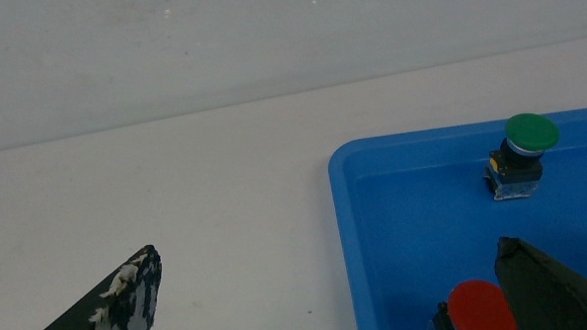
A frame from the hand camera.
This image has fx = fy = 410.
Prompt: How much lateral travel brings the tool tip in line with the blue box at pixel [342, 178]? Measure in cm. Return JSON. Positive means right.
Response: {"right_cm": 3.4}

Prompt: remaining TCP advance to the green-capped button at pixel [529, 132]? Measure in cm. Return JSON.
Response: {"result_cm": 20.5}

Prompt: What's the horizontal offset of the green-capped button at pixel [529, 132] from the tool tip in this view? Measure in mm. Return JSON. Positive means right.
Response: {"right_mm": 172}

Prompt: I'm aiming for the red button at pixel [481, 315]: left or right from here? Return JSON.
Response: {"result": "right"}

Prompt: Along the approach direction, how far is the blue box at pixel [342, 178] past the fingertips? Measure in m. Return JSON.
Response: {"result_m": 0.226}

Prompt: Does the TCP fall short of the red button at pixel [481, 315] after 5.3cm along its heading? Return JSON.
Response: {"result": true}

